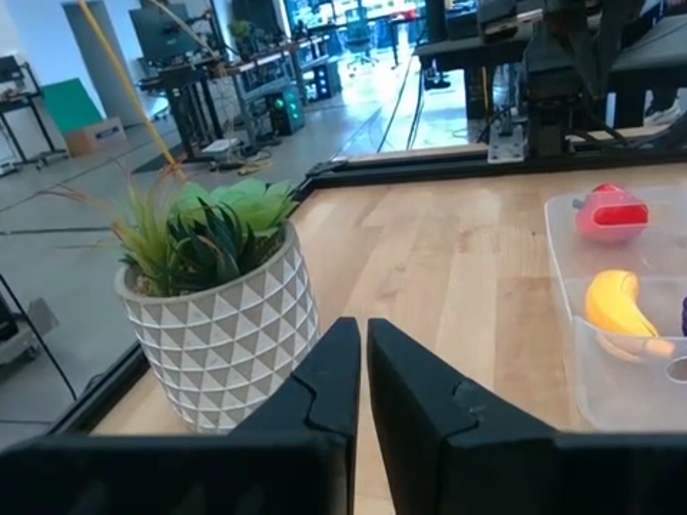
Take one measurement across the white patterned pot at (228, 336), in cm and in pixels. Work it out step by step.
True span ≈ 12.2 cm
Edge pixels: (147, 356), (316, 313)
Span in the image = sqrt((316 - 147)^2 + (356 - 313)^2) = 174 px
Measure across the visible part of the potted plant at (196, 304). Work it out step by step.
True span ≈ 12.3 cm
Edge pixels: (129, 318), (309, 282)
Span in the image = sqrt((309 - 129)^2 + (318 - 282)^2) = 184 px
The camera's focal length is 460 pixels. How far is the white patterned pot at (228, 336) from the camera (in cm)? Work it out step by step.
Depth = focal length * true span / span in the image = 460 * 12.2 / 174 = 32.3 cm
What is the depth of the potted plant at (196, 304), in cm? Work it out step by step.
Depth = focal length * true span / span in the image = 460 * 12.3 / 184 = 30.8 cm
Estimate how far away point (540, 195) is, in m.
0.60
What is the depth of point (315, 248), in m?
0.60
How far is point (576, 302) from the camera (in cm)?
40.0
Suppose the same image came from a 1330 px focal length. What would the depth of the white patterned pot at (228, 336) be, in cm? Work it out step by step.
Depth = focal length * true span / span in the image = 1330 * 12.2 / 174 = 93.3 cm
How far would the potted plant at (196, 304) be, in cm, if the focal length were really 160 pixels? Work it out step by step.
Depth = focal length * true span / span in the image = 160 * 12.3 / 184 = 10.7 cm
